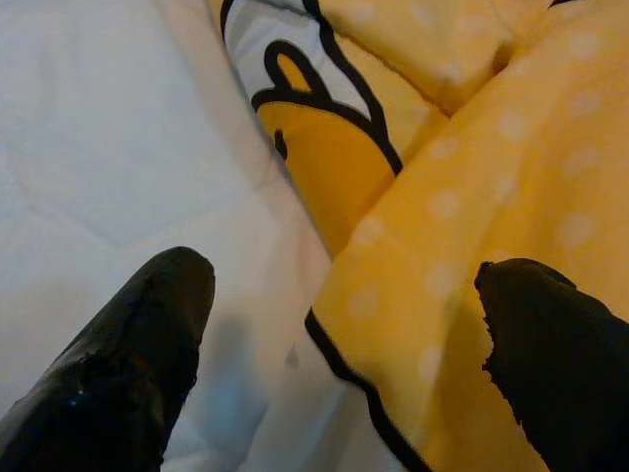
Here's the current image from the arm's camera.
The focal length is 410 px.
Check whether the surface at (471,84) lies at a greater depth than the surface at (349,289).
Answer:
yes
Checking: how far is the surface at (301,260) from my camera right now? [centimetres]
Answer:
I'd say 16.1 centimeters.
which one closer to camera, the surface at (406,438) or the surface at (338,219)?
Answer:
The surface at (406,438) is nearer the lens.
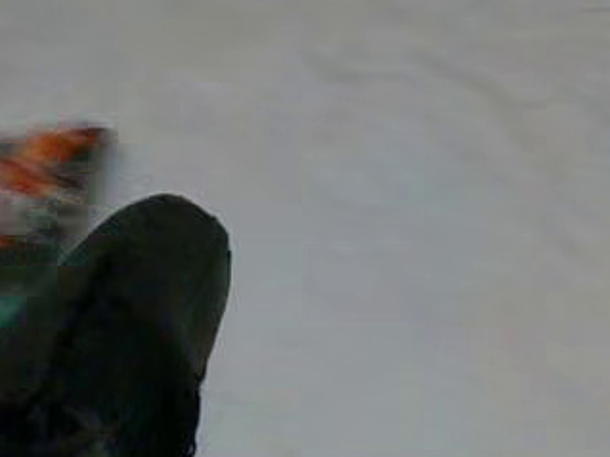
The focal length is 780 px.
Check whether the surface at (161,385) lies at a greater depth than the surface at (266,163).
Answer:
no
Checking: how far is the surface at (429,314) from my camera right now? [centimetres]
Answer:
I'd say 35.2 centimeters.
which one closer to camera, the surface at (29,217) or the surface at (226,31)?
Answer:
The surface at (29,217) is nearer the lens.
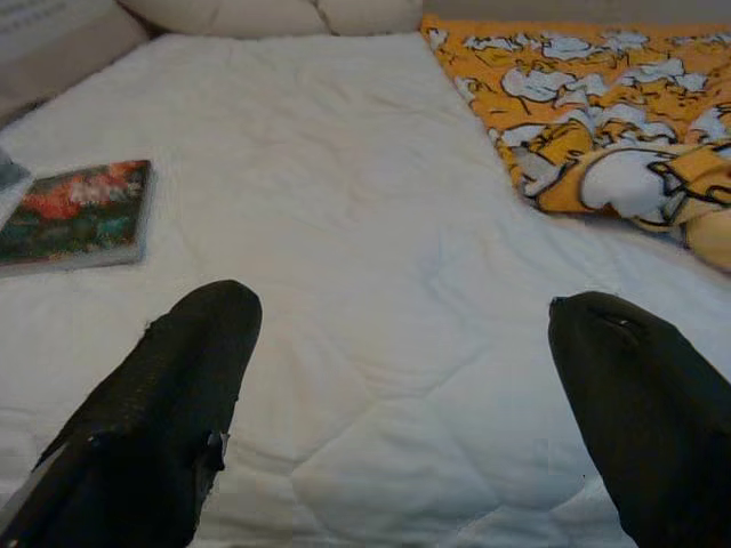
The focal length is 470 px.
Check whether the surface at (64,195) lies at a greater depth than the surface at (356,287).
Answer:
yes
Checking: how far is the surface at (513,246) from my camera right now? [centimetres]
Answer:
I'd say 47.3 centimeters.
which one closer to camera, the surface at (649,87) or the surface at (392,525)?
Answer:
The surface at (392,525) is nearer the lens.
